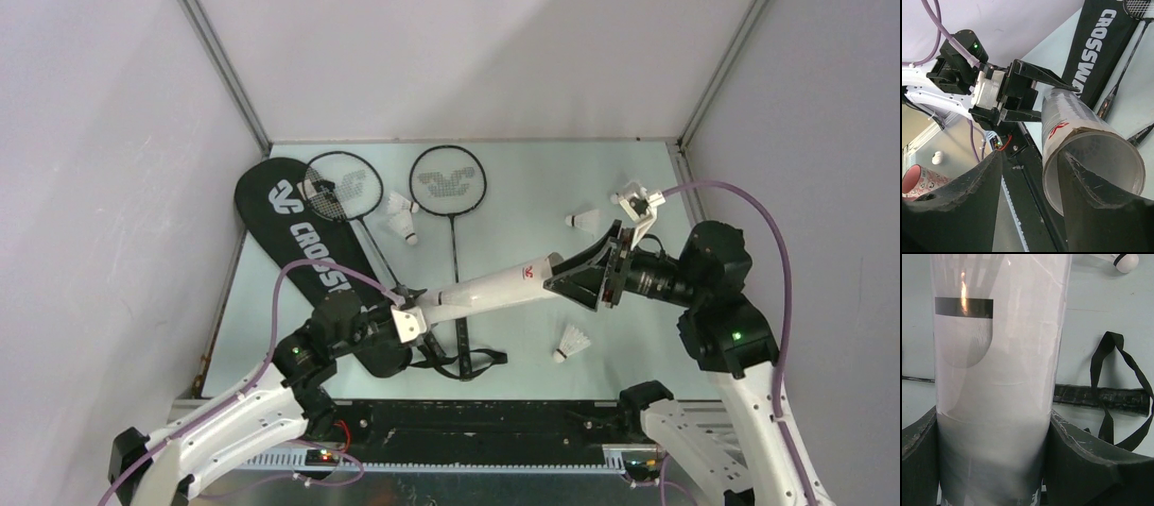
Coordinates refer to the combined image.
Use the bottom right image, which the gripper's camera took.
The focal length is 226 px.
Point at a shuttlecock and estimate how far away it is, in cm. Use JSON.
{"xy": [964, 333], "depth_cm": 7.9}
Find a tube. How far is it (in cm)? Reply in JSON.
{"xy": [1001, 358], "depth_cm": 8.0}
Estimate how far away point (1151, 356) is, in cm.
26.3
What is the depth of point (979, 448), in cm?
9.2
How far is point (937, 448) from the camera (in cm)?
10.4
